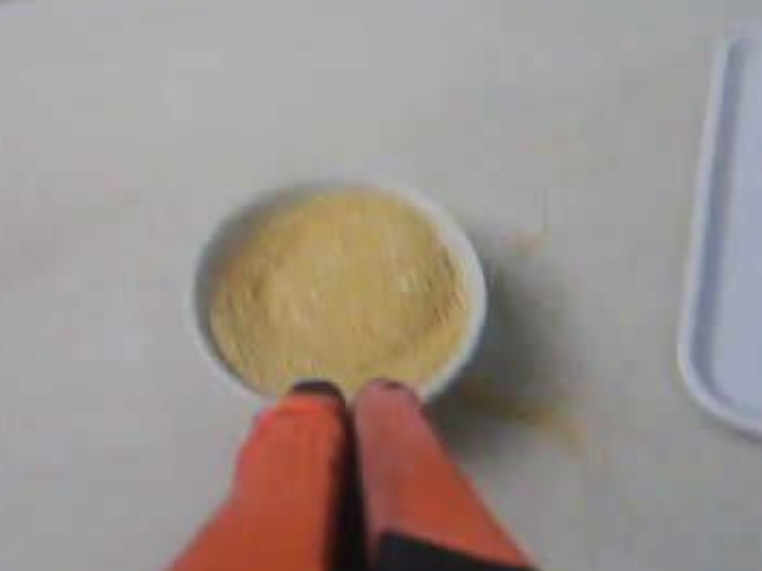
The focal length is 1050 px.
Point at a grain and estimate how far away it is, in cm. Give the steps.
Position in the image: (338, 288)
Edges: (212, 299), (460, 284)
Size in pixels = sqrt((460 - 212)^2 + (299 - 284)^2) = 248 px
Physical size ≈ 10.7 cm
Depth = focal length * physical size / size in pixels = 1050 * 10.7 / 248 = 45.3 cm
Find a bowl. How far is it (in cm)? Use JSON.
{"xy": [247, 213], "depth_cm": 47.3}
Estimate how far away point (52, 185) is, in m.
0.554
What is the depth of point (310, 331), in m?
0.444
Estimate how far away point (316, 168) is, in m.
0.558
